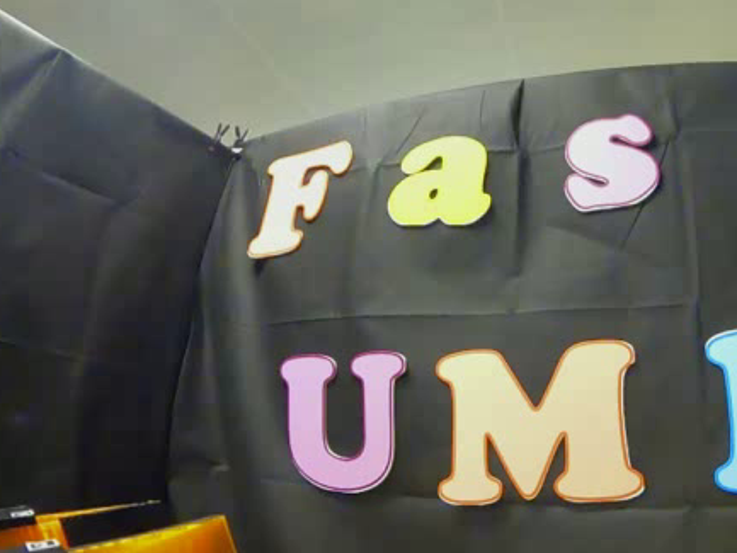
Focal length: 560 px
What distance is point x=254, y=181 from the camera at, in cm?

161.3 cm

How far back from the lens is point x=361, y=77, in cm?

315.4 cm

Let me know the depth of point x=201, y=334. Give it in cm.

142.1 cm

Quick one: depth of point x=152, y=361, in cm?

132.8 cm

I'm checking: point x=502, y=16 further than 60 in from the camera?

Yes

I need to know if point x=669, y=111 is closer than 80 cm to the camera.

No

